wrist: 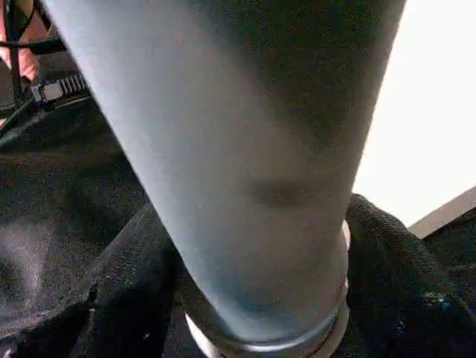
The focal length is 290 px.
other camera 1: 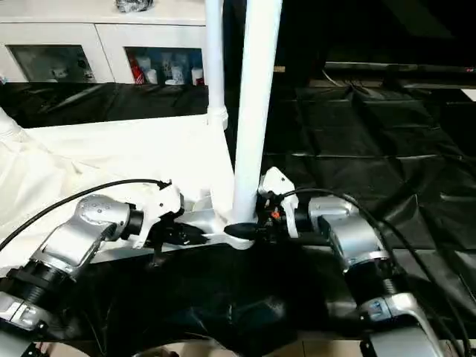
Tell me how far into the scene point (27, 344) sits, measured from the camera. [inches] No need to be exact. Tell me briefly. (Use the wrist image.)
Maybe 2 inches.
